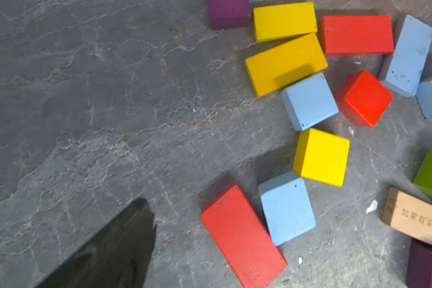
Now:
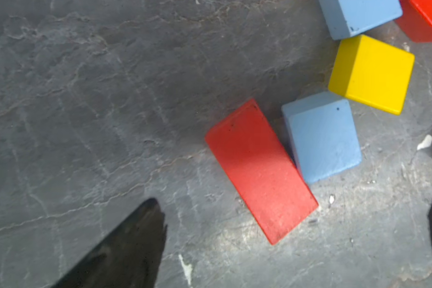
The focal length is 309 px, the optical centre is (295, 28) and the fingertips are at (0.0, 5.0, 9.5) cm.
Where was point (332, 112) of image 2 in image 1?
[291, 189]
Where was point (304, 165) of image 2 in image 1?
[273, 232]
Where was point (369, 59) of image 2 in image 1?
[316, 146]
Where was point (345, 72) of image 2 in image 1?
[301, 156]
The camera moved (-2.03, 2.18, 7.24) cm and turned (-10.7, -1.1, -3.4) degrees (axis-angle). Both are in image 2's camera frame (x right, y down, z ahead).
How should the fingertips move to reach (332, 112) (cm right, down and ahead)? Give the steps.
In image 1: (291, 189)
Lens distortion: small
With the camera's turn undone = (291, 189) rotated by (10.7, 1.1, 3.4) degrees = (290, 121)
Shift in x = 290 - 332 = -42 px
Pixels from centre = 290 - 295 = -5 px
Depth = (focal length * move right - pixels from centre * move ahead) / shift = (309 * (-2.03) - (-5) * 7.24) / (-42) = (-627.27 - (-36.2)) / (-42) = -591.07 / (-42) = 14.1 cm
Right of the camera ≈ 1.7 cm
Down from the camera ≈ 3.6 cm
Offset = (right, down, depth) - fingertips = (1.7, 3.6, 14.1) - (0.0, 5.0, 9.5) = (1.7, -1.4, 4.6) cm
Is that point where the fingertips would close? no
